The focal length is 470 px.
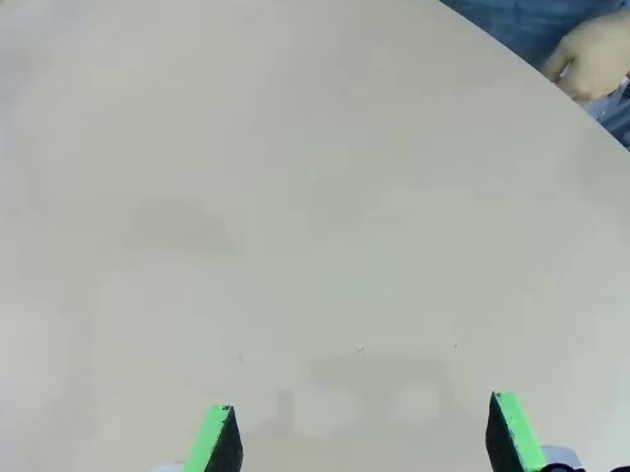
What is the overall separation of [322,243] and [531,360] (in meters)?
0.147

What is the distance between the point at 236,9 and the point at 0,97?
0.190m

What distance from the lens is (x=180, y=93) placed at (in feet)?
0.954

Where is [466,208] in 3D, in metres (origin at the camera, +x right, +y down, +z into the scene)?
(0.093, -0.018, 0.279)

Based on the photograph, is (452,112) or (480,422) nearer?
(480,422)

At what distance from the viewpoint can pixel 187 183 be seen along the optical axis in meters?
0.276

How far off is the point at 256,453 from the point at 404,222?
0.522 ft

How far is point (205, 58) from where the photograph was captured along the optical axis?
297mm

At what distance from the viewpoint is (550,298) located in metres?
0.268

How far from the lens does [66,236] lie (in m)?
0.267

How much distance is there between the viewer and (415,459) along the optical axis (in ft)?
0.797

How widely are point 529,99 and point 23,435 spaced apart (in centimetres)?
40.6

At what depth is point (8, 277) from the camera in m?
0.259

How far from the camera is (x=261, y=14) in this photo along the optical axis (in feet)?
1.008

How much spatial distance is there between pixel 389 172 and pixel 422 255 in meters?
0.055

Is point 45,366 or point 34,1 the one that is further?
point 34,1

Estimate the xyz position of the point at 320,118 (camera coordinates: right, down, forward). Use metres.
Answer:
(0.004, -0.074, 0.289)

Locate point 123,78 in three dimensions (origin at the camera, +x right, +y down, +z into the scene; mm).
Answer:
(-131, -110, 293)

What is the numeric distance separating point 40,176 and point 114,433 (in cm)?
17.3

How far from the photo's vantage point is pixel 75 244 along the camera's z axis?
266 mm
